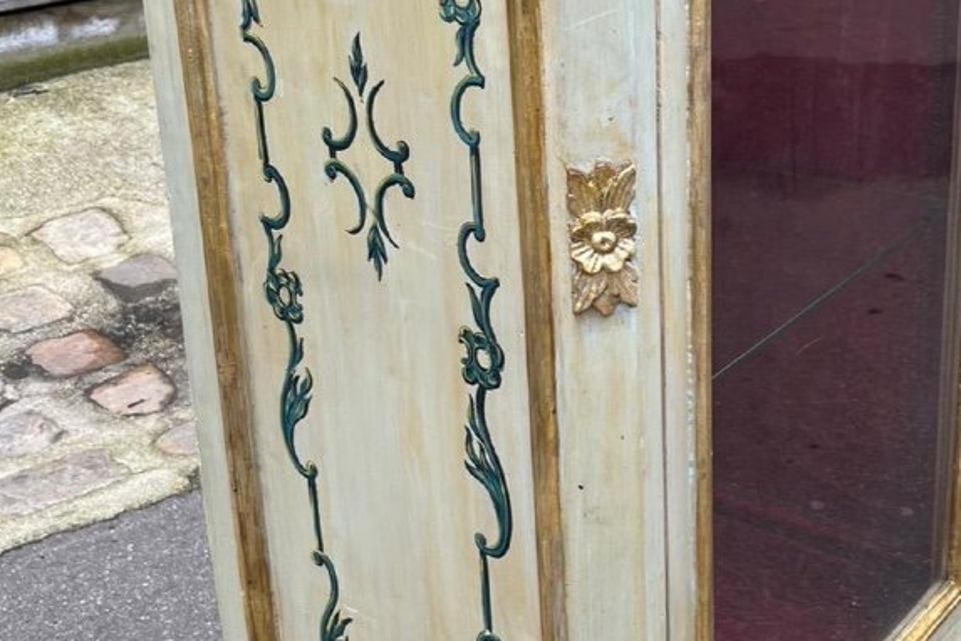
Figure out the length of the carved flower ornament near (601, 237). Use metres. Approx. 0.09 m.
